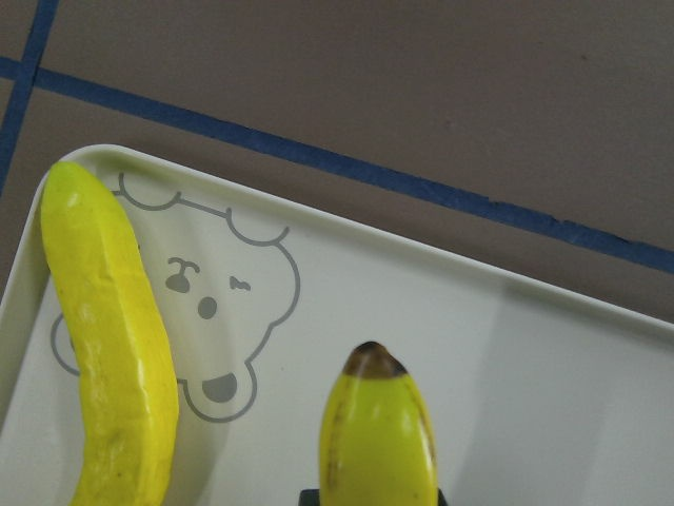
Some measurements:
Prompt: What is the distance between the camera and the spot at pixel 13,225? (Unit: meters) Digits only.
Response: 0.241

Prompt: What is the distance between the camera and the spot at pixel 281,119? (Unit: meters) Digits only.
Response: 0.237

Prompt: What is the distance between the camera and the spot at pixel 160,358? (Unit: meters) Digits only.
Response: 0.212

